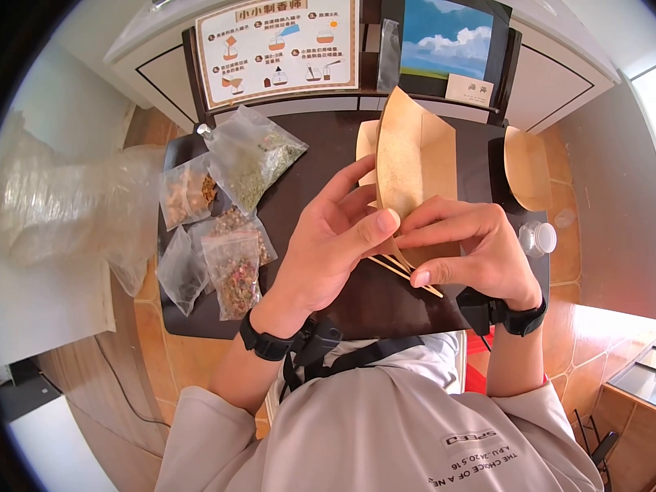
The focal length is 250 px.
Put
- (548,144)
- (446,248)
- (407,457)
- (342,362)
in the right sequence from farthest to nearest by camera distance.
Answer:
1. (548,144)
2. (342,362)
3. (446,248)
4. (407,457)

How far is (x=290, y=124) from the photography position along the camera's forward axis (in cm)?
41.2

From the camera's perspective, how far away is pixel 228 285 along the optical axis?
1.216 ft

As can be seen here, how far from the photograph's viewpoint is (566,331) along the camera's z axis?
915 millimetres

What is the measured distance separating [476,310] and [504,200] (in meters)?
0.316

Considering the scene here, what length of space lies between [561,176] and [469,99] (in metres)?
1.446

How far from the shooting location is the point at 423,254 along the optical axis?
231 mm

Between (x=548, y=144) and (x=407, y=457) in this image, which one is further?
(x=548, y=144)

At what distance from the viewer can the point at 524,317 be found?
0.585 feet

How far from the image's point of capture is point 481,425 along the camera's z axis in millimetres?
168

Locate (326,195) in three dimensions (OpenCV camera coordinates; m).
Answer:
(-0.001, -0.043, 0.210)

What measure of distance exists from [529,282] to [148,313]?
1.547 metres

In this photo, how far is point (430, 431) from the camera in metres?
0.176

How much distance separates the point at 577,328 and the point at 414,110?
1777mm

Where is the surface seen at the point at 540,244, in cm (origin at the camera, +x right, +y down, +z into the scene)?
(36.6, -1.1, 32.2)

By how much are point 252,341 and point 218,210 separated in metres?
0.287

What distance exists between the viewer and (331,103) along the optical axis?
0.415 metres

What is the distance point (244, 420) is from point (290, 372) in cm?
14.6

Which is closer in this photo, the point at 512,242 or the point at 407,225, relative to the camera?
the point at 512,242

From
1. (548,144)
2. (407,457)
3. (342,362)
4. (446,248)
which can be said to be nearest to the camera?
(407,457)

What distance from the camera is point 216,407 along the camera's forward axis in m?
0.240

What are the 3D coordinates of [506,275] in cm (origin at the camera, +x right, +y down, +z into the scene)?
(14.1, 2.2, 16.2)

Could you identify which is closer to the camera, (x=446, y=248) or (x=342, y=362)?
(x=446, y=248)
